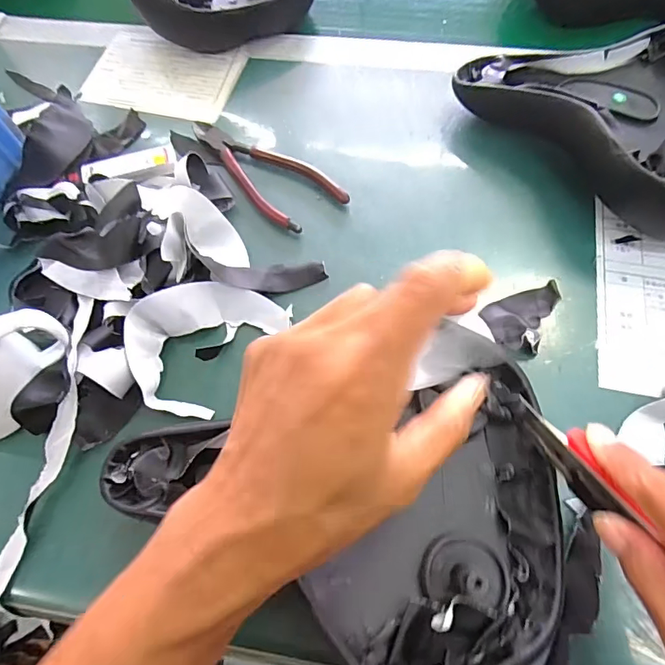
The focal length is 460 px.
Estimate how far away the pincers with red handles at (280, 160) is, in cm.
39.6
